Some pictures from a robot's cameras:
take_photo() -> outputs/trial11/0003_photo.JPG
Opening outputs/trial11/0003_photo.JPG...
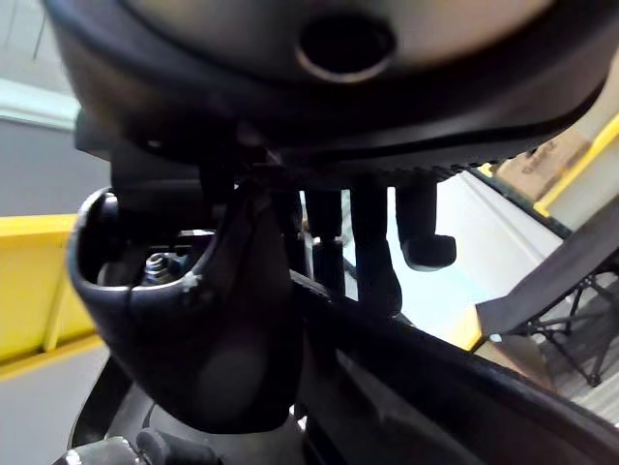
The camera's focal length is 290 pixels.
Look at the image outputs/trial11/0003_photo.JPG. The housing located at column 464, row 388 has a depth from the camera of 0.055m.
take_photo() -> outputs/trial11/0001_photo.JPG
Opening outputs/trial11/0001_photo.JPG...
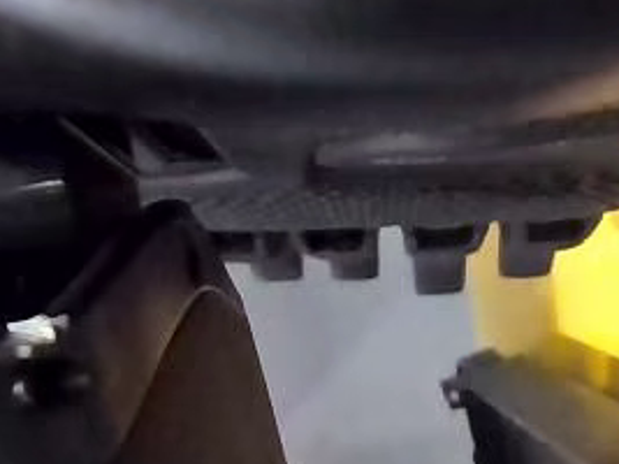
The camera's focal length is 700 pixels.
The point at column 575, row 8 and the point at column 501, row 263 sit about 0.060m from each other.
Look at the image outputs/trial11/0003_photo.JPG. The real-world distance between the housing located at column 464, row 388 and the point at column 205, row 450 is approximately 0.081m.
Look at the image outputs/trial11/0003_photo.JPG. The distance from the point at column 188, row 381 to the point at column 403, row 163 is 0.068m.
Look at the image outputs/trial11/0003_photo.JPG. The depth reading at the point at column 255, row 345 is 0.067m.
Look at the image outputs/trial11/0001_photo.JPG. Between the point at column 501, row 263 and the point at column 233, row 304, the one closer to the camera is the point at column 233, row 304.
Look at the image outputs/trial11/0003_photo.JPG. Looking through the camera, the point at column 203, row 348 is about 0.061m away.
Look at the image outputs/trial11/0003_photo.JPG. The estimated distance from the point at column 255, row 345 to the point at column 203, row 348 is 0.011m.
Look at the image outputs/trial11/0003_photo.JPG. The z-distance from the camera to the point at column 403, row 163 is 0.066m.
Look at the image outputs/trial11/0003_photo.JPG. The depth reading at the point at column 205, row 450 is 0.092m.
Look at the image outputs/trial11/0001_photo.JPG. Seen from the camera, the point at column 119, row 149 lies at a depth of 0.068m.
